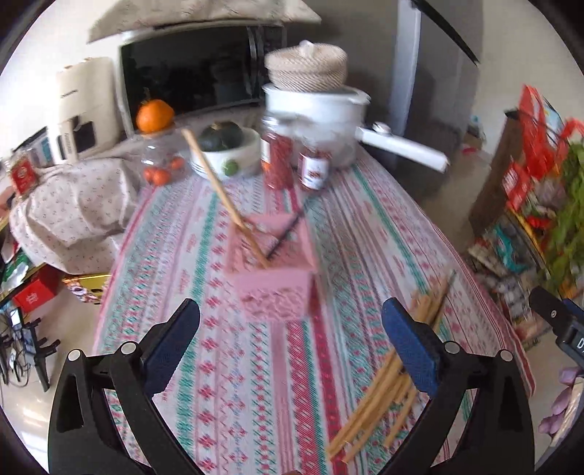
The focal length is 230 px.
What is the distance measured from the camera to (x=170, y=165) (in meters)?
0.466

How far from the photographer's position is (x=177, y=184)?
0.450 m

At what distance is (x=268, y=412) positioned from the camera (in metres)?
0.173

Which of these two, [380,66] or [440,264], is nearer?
[440,264]

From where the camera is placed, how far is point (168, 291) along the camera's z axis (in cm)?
27.0

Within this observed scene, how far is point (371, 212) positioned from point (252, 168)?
0.831 feet

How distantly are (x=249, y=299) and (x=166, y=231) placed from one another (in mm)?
236

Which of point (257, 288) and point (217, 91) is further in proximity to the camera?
point (217, 91)

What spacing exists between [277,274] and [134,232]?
0.326 m

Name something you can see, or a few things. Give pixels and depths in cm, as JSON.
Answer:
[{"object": "pink basket", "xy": [272, 272], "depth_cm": 17.8}]

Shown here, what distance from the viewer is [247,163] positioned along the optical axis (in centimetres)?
42.6

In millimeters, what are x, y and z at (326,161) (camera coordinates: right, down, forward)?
(61, -134, 374)

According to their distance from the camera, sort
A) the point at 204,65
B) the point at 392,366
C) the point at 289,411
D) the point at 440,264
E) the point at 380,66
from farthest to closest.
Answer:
the point at 380,66 → the point at 204,65 → the point at 440,264 → the point at 392,366 → the point at 289,411

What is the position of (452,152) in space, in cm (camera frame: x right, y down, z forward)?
(83.4, -45.0, 89.0)

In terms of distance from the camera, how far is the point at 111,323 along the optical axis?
22.0 cm

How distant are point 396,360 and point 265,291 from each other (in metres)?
0.164

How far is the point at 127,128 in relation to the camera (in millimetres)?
400

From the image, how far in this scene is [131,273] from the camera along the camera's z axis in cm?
28.3
